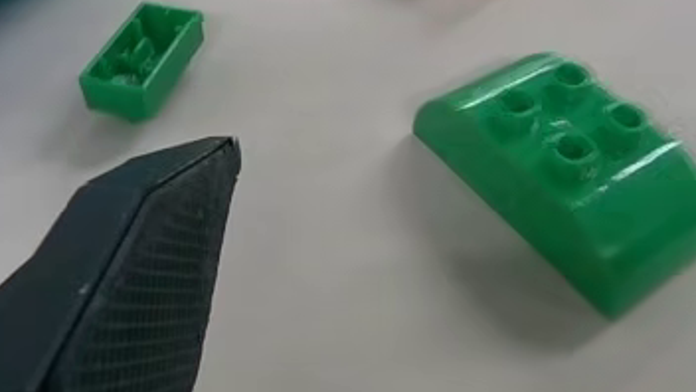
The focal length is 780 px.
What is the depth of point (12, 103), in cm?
18.2
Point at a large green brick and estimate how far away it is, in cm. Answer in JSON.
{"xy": [570, 173], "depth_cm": 14.9}
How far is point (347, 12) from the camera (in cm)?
22.0
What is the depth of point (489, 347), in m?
0.143
